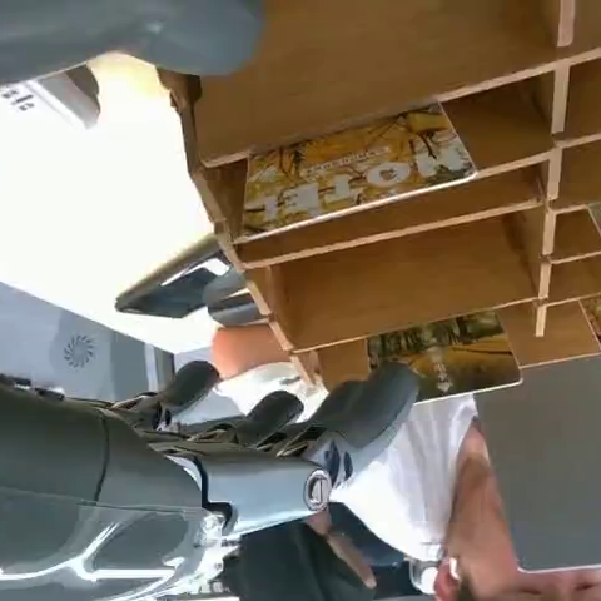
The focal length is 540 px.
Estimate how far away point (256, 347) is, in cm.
61.4
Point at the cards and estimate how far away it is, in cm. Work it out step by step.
Position in the image: (357, 167)
Opposite edges: (245, 195), (459, 140)
Span in the image = sqrt((459 - 245)**2 + (195 - 140)**2) = 221 px
Actual span ~ 5.5 cm
Distance = focal length * actual span / span in the image = 540 * 5.5 / 221 = 13.4 cm
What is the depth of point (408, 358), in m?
0.219
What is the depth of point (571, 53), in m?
0.136
